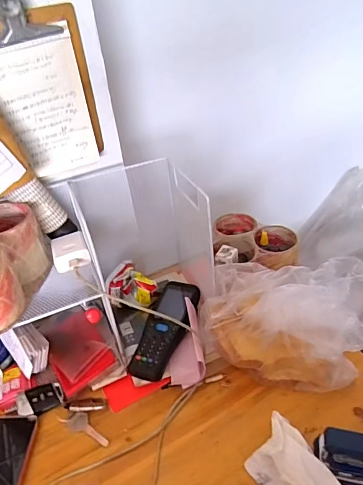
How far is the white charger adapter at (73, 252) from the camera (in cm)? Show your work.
Endpoints: (53, 263), (89, 252)
Physical size ≈ 5.6 cm
Apparent size = √((89 - 53)² + (263 - 252)²) = 38 px
Focal length ≈ 390 px
Distance = focal length × physical size / apparent size = 390 × 5.6 / 38 = 57.5 cm
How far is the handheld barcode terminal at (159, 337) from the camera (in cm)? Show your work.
Endpoints: (184, 282), (144, 380)
Physical size ≈ 16.4 cm
Apparent size = √((184 - 144)² + (380 - 282)²) = 106 px
Distance = focal length × physical size / apparent size = 390 × 16.4 / 106 = 60.3 cm
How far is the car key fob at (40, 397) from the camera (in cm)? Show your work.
Endpoints: (16, 410), (62, 392)
Physical size ≈ 7.1 cm
Apparent size = √((62 - 16)² + (410 - 392)²) = 49 px
Distance = focal length × physical size / apparent size = 390 × 7.1 / 49 = 56.5 cm
